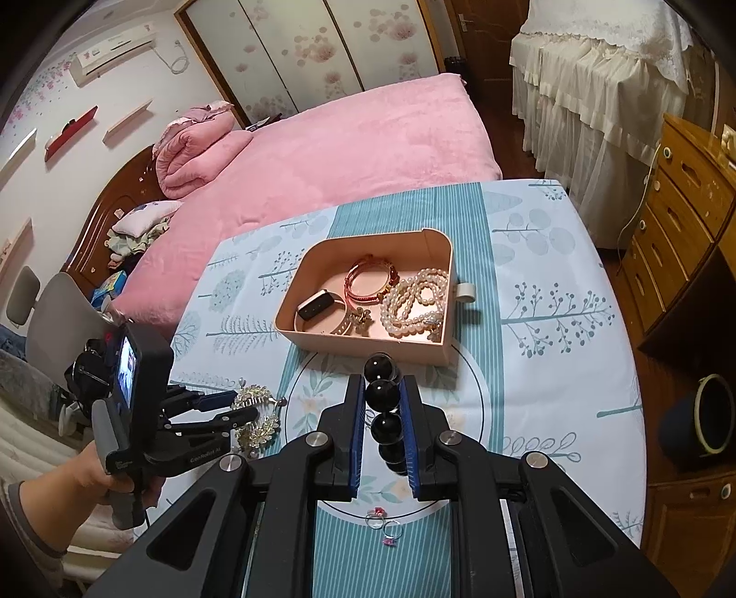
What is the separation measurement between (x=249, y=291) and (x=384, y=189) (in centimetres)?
43.1

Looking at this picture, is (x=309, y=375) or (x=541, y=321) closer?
(x=541, y=321)

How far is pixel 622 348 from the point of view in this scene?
0.20 m

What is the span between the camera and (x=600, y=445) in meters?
0.17

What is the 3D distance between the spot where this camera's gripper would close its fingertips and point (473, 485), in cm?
7.3

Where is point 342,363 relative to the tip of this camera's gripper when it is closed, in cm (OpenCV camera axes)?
(-4.0, 1.1, 15.9)

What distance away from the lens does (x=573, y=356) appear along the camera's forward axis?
21.6cm

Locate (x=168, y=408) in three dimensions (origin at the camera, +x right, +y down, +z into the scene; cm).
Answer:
(-21.9, 9.4, 22.0)

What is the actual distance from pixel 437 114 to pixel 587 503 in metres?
1.17

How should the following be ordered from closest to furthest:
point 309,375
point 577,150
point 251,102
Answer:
point 309,375 → point 577,150 → point 251,102

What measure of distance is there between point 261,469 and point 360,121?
134.3 centimetres

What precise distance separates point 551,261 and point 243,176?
1.37 m

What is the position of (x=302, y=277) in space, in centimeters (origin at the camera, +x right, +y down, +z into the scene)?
(-9.2, -4.8, 32.6)

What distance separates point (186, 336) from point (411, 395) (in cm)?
46.4

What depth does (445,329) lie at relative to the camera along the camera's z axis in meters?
0.22

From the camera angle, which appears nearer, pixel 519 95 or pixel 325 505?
pixel 325 505

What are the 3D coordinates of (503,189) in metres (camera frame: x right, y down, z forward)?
(0.181, -0.186, 0.355)

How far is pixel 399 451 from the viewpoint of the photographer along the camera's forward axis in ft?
0.41

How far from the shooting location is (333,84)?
1.90m

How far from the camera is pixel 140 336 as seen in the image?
0.514 feet

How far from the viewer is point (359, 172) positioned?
74.9 centimetres

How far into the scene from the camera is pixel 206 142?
4.322 feet

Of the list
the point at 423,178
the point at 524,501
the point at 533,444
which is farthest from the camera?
the point at 423,178

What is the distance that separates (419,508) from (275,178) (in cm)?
112.0

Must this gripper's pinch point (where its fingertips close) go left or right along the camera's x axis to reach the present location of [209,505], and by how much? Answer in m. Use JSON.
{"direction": "left", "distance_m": 0.046}

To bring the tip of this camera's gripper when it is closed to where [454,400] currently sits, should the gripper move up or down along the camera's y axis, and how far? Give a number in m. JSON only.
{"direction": "down", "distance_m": 0.036}
